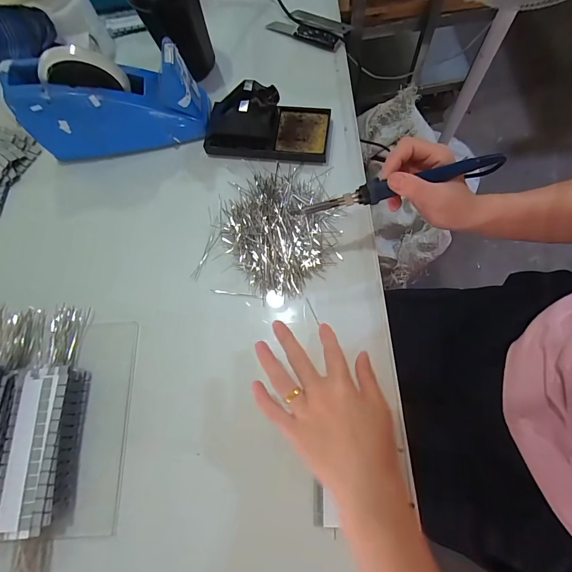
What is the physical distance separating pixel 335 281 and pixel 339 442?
17.8 centimetres

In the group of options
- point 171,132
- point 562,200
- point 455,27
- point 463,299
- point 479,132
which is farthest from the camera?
point 479,132

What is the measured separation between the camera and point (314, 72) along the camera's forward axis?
0.484 metres

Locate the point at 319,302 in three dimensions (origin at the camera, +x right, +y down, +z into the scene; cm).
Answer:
(4.0, 1.7, 39.2)

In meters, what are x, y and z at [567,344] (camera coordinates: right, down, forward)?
(0.301, 0.062, 0.349)

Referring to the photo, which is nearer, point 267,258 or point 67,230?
point 267,258

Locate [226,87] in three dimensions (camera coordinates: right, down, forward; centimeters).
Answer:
(-8.5, -29.0, 49.0)

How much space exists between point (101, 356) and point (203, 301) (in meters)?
0.124

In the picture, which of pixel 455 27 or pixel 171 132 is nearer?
pixel 171 132

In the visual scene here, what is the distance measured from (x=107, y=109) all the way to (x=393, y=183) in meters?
0.350

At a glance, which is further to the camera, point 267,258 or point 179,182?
point 179,182

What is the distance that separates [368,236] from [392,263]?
44.4 cm

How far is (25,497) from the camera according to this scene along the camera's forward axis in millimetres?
340

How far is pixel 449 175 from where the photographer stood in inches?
12.72

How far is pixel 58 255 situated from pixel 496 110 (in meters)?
1.694

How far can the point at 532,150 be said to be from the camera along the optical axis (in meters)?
1.395

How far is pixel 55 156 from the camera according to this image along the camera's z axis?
0.473m

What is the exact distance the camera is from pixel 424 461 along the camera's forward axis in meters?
0.435

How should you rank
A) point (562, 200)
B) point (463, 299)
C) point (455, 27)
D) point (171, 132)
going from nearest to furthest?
point (562, 200), point (171, 132), point (463, 299), point (455, 27)

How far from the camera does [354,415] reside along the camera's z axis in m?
0.280

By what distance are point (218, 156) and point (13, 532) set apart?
43.1cm

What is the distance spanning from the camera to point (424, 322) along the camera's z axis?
0.579 metres

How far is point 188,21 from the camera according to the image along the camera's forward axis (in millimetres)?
425
